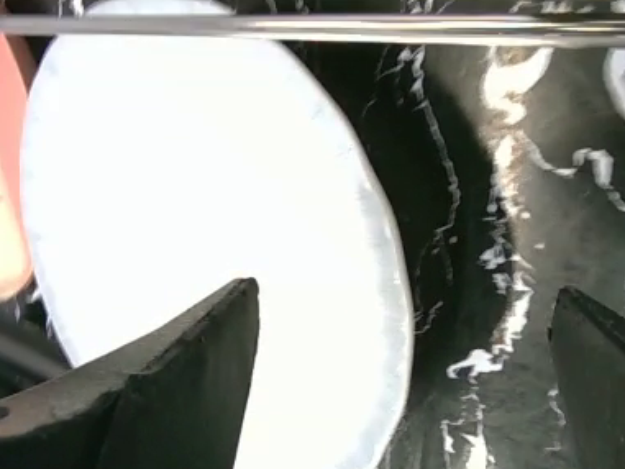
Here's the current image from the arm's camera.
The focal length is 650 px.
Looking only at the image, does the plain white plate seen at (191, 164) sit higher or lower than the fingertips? higher
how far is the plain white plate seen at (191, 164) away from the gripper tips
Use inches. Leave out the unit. 5.7
